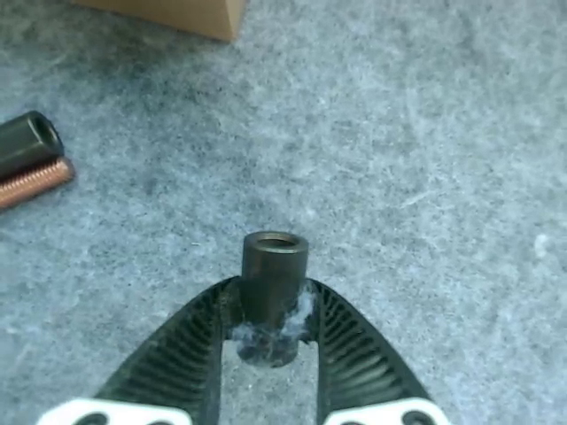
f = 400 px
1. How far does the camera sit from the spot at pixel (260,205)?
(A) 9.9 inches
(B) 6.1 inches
B
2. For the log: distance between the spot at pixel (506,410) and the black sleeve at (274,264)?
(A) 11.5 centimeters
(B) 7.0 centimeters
A
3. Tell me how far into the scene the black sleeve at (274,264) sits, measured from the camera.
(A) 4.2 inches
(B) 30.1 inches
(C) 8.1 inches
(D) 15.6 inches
A
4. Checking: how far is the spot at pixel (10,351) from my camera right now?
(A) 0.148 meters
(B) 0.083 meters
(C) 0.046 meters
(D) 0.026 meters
A
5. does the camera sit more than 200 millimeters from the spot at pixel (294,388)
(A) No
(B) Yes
A
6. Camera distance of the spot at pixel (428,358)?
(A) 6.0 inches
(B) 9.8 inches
A
